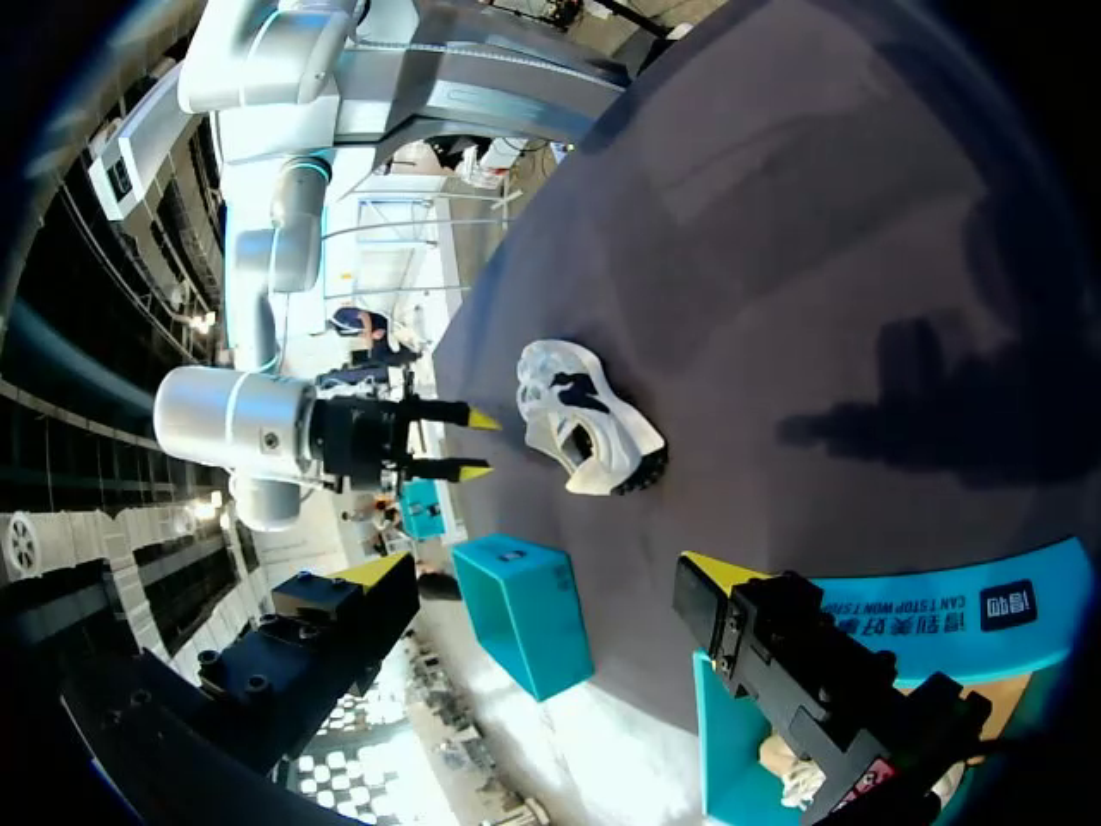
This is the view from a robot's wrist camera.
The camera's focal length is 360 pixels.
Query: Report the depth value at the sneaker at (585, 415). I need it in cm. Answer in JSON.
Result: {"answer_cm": 42.9}
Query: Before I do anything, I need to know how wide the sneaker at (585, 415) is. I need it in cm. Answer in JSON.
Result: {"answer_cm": 12.3}
